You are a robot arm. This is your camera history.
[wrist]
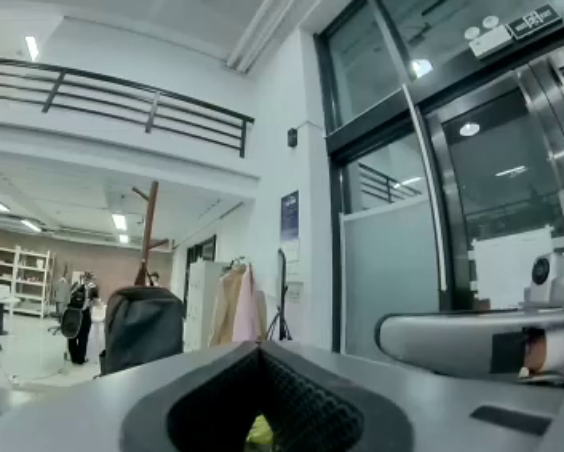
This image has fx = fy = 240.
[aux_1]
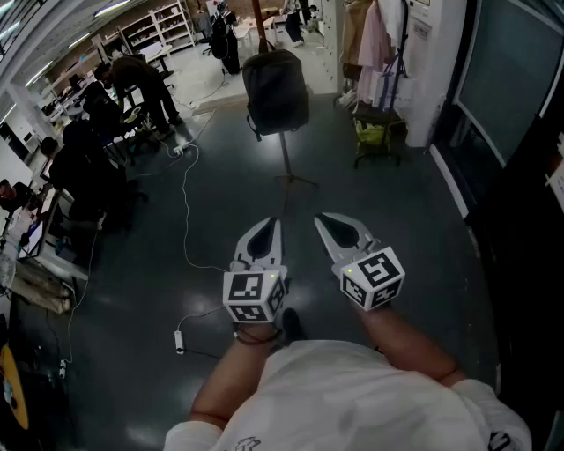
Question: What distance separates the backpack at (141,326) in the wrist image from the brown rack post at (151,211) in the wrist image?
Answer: roughly 51 cm

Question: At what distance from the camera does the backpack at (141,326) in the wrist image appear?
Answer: 76 cm.

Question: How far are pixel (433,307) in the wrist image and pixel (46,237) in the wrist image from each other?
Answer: Somewhere around 847 cm.

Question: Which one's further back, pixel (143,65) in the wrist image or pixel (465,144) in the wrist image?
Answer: Farther: pixel (143,65) in the wrist image

